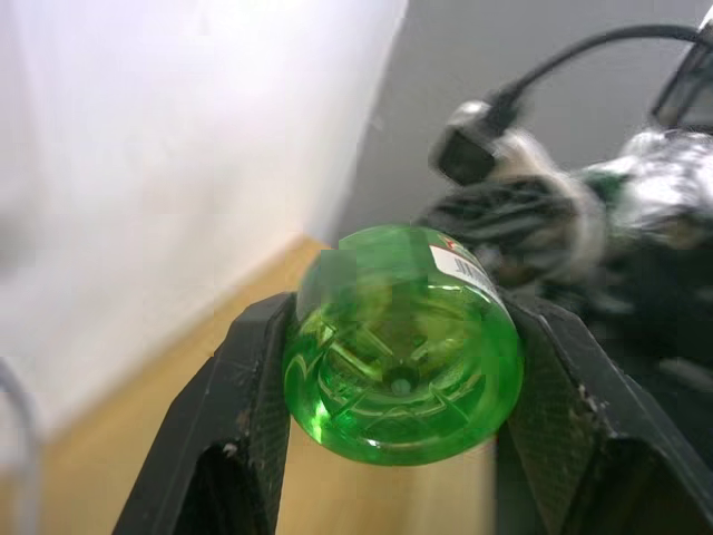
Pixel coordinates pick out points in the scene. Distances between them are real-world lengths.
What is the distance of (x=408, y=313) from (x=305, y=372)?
0.021 metres

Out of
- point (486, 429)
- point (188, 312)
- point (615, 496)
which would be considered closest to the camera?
point (615, 496)

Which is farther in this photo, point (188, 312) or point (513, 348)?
point (188, 312)

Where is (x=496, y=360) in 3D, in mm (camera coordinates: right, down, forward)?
(25, 16, 77)

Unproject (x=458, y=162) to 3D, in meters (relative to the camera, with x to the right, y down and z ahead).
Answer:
(0.049, -0.050, 0.210)

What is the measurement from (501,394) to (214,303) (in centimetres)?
40.8

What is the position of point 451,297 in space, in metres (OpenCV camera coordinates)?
(0.016, 0.005, 0.074)

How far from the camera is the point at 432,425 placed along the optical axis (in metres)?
0.086

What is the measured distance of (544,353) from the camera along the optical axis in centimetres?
7.2

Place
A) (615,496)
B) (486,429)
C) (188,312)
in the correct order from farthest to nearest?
(188,312), (486,429), (615,496)

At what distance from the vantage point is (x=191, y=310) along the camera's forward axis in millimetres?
428

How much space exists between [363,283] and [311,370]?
1.9 cm

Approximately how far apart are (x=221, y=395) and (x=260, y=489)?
1.5cm

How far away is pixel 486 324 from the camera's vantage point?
75 mm

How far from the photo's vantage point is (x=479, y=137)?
0.206m

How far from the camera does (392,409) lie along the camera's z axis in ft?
0.281

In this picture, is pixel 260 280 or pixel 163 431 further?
pixel 260 280

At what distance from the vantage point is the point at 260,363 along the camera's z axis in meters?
0.070

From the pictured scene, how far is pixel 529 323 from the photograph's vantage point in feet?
0.255

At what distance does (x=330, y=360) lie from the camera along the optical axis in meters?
0.081

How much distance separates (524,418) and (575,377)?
0.018 metres

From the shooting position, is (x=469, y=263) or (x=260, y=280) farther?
(x=260, y=280)

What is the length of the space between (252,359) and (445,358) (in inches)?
1.38
